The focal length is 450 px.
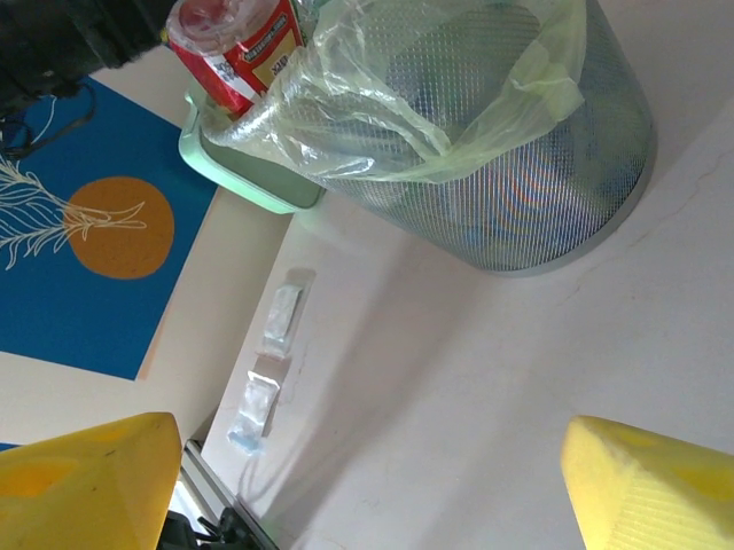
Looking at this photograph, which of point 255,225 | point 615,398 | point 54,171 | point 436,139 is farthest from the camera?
point 255,225

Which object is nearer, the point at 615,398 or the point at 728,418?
the point at 728,418

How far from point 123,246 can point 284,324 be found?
28.7 centimetres

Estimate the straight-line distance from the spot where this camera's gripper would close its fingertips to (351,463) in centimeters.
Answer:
42.4

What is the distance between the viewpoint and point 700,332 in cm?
29.6

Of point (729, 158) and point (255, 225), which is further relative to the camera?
point (255, 225)

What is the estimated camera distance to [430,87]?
0.236 m

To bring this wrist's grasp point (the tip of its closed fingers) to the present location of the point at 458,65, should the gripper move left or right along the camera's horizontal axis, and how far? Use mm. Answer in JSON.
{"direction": "right", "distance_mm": 47}

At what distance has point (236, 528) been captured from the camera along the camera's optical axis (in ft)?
1.869

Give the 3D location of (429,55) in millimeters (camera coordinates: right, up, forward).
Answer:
(32, 108, 221)

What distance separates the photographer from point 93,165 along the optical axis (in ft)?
2.206

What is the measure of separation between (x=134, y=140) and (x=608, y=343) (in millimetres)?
708

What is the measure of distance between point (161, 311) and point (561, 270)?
0.626 m

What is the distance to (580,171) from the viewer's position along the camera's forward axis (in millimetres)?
327

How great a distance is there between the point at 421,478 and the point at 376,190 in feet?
0.881

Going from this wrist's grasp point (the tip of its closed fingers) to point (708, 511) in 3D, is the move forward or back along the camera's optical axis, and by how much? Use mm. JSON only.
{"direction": "back", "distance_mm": 36}

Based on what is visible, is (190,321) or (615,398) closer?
(615,398)

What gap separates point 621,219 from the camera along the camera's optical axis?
36.4 centimetres

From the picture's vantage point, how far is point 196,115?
642 mm

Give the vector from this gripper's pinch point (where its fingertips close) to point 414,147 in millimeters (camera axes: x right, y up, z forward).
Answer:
(27, 106, 160)

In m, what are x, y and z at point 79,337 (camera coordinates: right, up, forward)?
(-0.432, -0.095, 0.677)

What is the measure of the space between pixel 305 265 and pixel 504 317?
0.381 metres

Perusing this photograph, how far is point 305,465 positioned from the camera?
53.6cm

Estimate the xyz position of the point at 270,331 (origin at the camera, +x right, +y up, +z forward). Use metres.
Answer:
(-0.149, -0.089, 0.711)

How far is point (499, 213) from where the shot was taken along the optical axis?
13.24 inches

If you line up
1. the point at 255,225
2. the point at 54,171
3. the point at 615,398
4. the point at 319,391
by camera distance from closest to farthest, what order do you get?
the point at 615,398 < the point at 319,391 < the point at 54,171 < the point at 255,225

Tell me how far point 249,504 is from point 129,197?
0.492 metres
